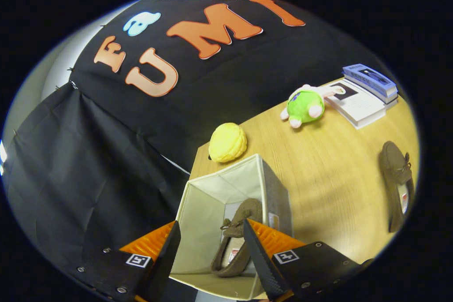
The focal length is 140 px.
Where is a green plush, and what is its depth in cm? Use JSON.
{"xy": [305, 106], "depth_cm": 31.2}
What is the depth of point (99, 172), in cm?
65.2
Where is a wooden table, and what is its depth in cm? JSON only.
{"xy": [329, 174], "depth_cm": 25.9}
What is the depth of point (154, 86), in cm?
63.2
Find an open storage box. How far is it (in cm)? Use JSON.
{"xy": [206, 205], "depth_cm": 36.0}
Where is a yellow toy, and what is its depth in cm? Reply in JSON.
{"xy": [227, 142], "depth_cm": 49.2}
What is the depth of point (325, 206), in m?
0.224
